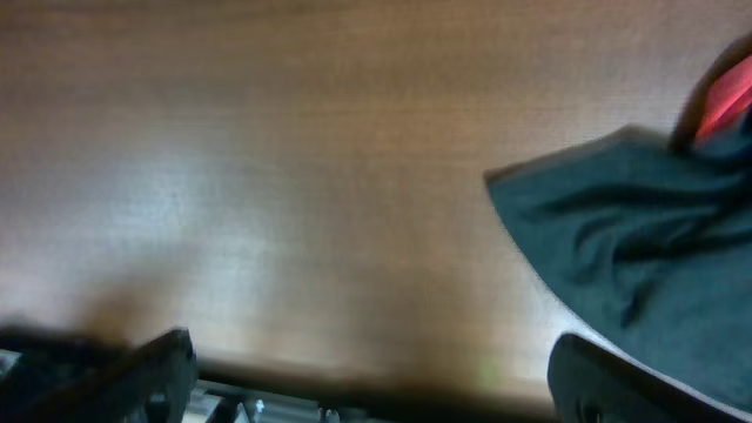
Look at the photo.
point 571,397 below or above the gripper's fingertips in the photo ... below
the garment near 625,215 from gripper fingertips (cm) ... 18
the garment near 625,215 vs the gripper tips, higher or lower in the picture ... higher
